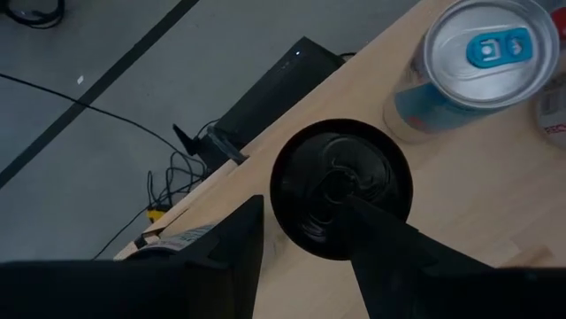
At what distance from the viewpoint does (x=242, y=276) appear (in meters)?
0.069

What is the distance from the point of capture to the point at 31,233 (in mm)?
1464

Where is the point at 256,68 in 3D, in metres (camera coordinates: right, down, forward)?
(-0.129, -0.417, 1.278)

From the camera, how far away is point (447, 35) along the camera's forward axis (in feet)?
0.414

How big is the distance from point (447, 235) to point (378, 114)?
0.119 metres

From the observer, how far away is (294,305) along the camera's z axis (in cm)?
26.3

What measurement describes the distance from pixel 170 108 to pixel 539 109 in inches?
53.49

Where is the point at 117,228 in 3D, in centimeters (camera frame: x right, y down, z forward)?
(-80.9, 31.8, 137.3)

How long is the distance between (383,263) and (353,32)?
51.41 inches

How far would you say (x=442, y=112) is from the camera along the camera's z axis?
0.454ft

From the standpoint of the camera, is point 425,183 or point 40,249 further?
point 40,249

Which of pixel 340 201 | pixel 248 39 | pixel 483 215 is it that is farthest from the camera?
pixel 248 39

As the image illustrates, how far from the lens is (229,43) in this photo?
1.302m

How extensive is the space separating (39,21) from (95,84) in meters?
0.446

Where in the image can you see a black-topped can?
[340, 188]

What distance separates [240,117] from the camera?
30.71 inches

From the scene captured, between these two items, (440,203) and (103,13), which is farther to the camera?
(103,13)

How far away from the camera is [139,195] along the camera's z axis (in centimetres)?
135.9
